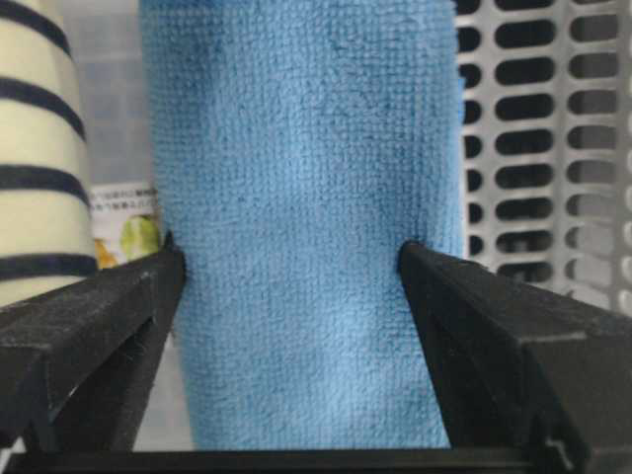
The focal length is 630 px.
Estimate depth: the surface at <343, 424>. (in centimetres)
15.2 cm
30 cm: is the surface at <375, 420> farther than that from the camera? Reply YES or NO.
NO
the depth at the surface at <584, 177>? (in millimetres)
222 mm
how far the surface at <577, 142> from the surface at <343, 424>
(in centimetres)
13.4 cm
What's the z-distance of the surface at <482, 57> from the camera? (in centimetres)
20.7 cm
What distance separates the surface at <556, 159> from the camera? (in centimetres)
21.8 cm
